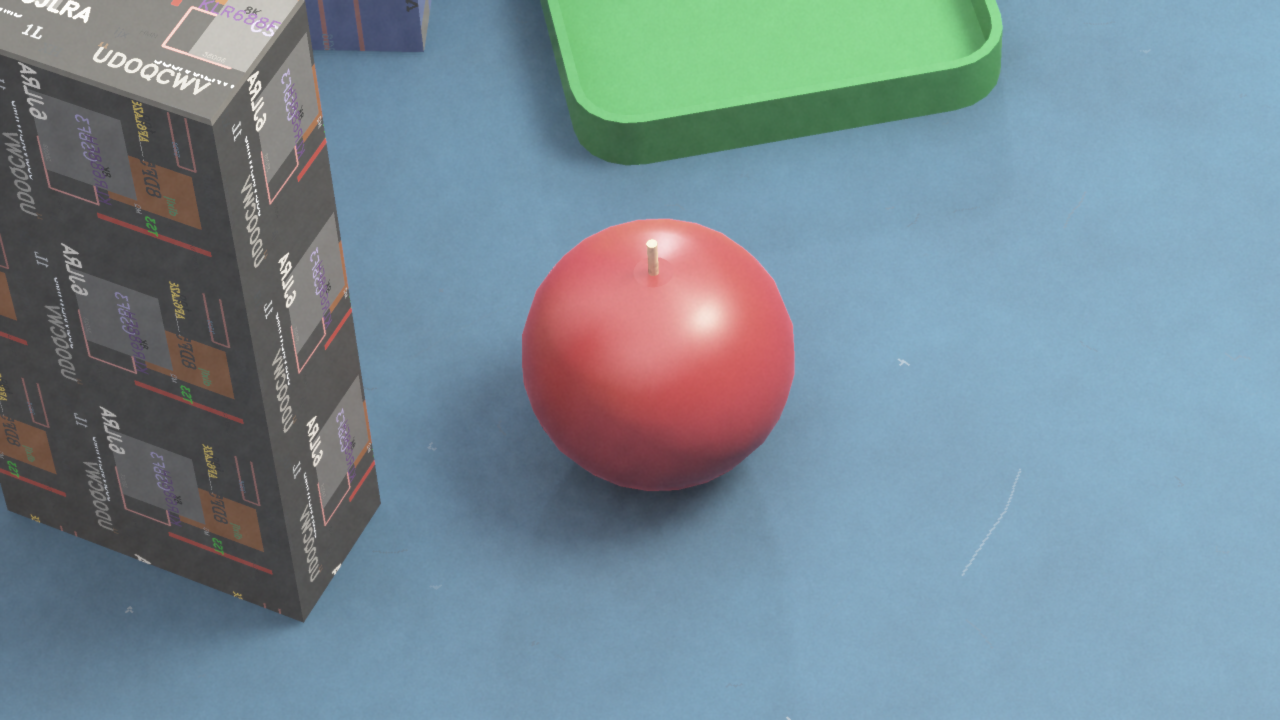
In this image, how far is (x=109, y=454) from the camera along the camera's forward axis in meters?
0.894

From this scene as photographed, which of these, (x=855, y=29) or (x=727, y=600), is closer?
(x=727, y=600)

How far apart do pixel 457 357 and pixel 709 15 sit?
0.436ft

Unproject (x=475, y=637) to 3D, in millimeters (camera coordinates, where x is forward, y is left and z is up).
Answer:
(908, 39, -66)

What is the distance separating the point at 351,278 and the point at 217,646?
0.387 feet

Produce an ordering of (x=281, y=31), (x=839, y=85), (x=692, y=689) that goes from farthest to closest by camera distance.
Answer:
1. (x=839, y=85)
2. (x=692, y=689)
3. (x=281, y=31)

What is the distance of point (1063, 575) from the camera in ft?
2.993

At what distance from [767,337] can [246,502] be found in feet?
0.422

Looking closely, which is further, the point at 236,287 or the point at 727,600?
the point at 727,600

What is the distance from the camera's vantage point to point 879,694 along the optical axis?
89.3cm

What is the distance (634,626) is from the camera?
2.978 feet

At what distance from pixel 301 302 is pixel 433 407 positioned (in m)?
0.110

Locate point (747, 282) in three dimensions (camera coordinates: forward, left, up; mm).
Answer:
(904, -25, 18)

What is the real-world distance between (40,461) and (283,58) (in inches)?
6.23

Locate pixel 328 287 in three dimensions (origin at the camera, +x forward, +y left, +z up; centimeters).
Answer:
(86.0, 7.0, 1.6)

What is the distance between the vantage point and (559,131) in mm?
1011

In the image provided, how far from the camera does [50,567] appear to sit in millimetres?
926

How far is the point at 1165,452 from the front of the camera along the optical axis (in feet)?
3.067

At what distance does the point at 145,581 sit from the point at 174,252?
0.428 feet

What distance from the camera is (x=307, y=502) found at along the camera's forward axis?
88.9cm

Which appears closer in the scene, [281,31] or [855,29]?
[281,31]

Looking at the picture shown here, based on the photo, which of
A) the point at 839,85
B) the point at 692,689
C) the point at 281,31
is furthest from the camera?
the point at 839,85

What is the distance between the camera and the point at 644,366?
0.889 meters
